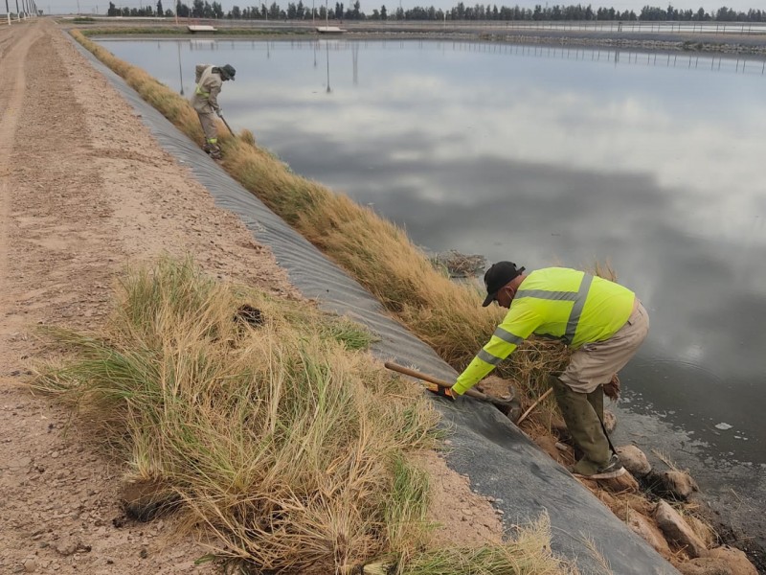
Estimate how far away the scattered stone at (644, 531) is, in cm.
391.4
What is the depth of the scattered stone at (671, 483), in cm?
466.8
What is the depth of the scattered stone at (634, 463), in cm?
483.6
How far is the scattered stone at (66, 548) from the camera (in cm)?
238.3
